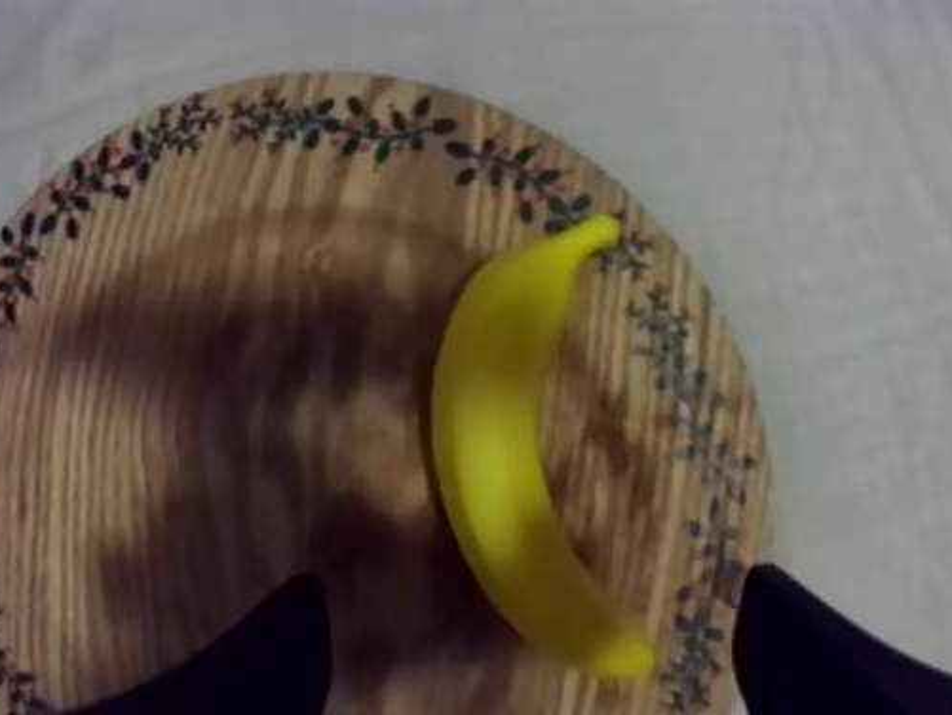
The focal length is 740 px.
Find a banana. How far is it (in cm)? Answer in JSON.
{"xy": [548, 596], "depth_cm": 22.3}
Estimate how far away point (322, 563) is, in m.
0.244
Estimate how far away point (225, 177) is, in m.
0.246
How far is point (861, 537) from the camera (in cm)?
26.8
